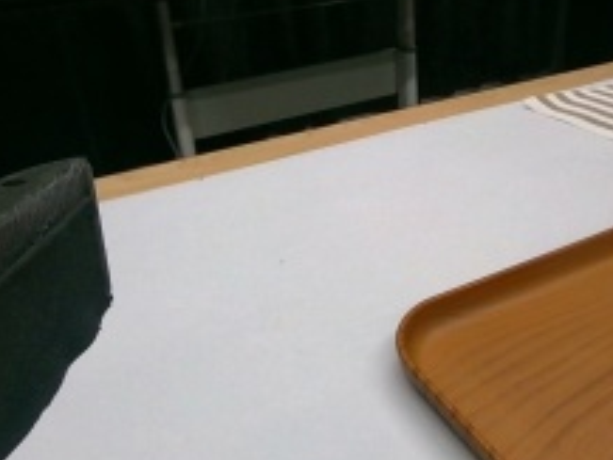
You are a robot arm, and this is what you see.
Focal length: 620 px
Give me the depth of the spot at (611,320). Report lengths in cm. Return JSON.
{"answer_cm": 27.1}
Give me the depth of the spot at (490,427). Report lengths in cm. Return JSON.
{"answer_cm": 22.5}
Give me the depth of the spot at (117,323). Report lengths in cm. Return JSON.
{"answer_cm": 31.5}
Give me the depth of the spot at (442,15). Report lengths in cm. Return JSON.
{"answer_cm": 214.5}
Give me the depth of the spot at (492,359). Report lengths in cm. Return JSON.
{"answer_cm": 25.7}
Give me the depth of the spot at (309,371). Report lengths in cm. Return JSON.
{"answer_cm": 26.8}
